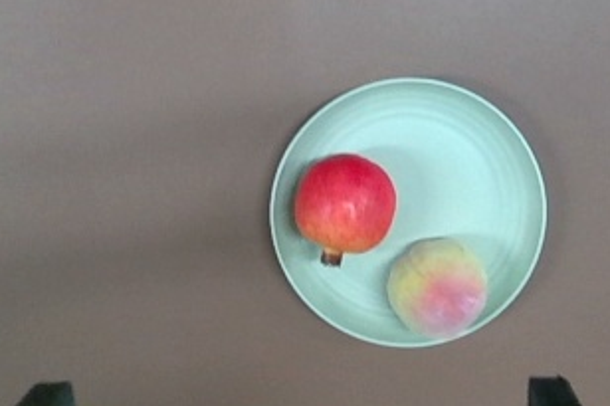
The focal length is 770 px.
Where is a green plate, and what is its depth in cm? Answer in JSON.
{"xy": [464, 171], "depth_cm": 63.1}
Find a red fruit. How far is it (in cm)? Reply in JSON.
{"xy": [345, 199], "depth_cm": 56.7}
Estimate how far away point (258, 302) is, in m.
0.66
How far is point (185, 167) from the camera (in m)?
0.64
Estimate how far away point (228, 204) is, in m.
0.65
